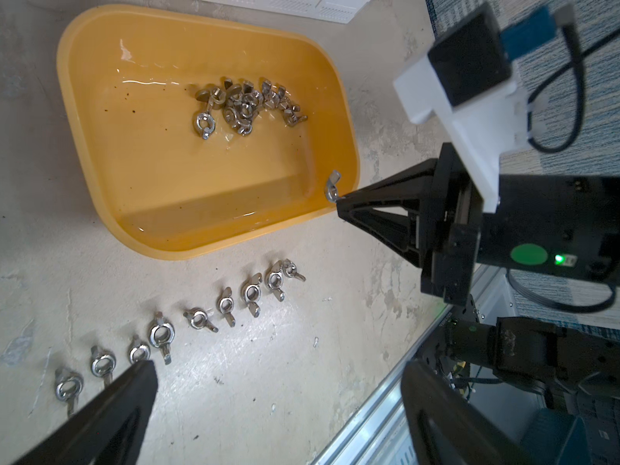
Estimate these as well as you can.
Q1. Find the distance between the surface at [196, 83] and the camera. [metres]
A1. 0.244 m

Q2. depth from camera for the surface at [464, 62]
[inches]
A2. 5.1 in

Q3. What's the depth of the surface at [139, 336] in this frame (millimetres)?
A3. 201 mm

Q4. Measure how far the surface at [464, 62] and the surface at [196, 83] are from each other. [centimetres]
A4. 22.6 cm

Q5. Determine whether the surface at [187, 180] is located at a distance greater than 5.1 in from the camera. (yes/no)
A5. Yes

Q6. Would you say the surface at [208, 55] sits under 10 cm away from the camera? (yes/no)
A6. No

